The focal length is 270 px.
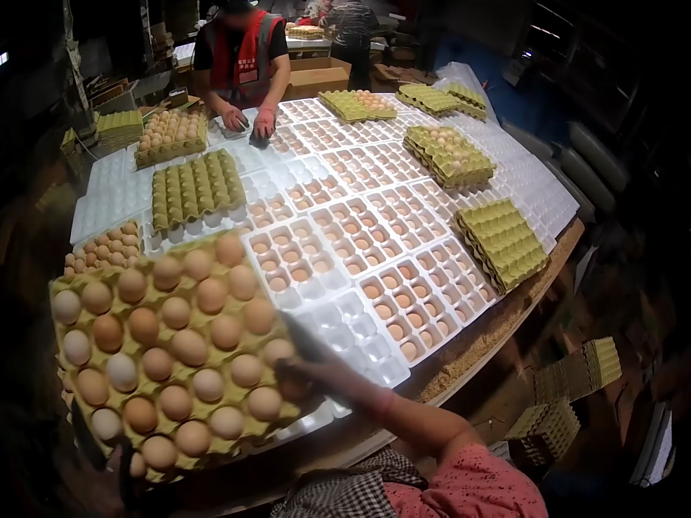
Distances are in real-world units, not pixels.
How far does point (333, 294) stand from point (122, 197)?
0.821 meters

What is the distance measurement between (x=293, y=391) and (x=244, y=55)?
4.067ft

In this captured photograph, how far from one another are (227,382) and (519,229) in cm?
93.2

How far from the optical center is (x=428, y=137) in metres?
0.923

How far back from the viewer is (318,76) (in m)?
1.840

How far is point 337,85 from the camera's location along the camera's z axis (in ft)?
6.347

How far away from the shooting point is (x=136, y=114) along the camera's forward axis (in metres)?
0.974

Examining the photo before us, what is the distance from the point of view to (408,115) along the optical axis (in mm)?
1234

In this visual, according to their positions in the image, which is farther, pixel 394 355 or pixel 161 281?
pixel 394 355

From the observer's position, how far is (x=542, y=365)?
1.385 metres

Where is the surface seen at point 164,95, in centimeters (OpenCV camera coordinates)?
(-216.9, -198.9, 218.8)

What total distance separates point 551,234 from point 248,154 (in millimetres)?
1293

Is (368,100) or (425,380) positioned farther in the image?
(368,100)

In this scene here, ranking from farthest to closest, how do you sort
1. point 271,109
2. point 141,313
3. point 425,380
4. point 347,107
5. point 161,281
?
point 347,107, point 271,109, point 425,380, point 161,281, point 141,313

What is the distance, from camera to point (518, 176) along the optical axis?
1.119 metres

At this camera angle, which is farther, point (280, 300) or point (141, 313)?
point (280, 300)

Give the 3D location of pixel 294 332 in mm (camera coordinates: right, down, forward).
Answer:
(-63, 93, 318)

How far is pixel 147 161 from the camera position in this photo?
74.4 centimetres

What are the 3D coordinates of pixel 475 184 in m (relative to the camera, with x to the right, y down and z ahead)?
(0.531, -0.299, 0.954)

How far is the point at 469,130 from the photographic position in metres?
1.310

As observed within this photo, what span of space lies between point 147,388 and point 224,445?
0.356 ft

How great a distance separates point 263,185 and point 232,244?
486mm

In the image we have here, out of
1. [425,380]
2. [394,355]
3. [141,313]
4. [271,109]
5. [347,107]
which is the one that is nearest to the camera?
[141,313]
